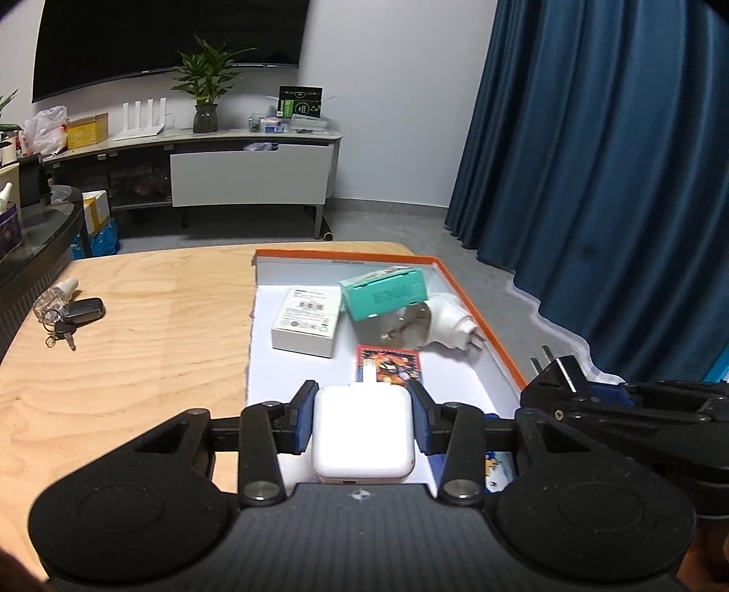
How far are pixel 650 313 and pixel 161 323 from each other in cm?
120.4

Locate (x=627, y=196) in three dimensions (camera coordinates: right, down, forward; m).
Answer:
(0.842, -0.367, 0.797)

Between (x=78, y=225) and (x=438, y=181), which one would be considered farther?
(x=438, y=181)

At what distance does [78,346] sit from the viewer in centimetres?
26.4

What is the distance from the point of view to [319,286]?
415 millimetres

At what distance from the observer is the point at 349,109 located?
142.3 cm

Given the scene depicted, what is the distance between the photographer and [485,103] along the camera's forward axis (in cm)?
132.7

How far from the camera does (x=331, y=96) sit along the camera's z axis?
1.36 m

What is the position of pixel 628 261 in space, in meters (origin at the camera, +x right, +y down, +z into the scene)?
(0.847, -0.159, 0.834)

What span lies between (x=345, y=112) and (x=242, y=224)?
72.3 centimetres

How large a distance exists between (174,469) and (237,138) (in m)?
1.29

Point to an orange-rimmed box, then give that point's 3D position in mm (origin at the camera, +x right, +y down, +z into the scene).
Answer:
(474,310), at (116, -1, 344)

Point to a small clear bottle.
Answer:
(54, 296)

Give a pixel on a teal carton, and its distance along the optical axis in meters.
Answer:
(385, 293), 0.295 meters

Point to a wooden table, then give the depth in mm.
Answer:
(136, 345), 287 mm

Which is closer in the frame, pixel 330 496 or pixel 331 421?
pixel 330 496

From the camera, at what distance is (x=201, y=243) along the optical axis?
126.2cm

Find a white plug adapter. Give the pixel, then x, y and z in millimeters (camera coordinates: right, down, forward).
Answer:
[449,326], at (83, 15, 322)

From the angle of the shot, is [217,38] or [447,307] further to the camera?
[217,38]

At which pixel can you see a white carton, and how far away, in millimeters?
(307,321), 317 millimeters

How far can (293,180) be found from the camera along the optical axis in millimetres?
1178

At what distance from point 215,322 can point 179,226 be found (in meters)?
1.28

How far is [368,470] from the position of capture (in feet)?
0.36
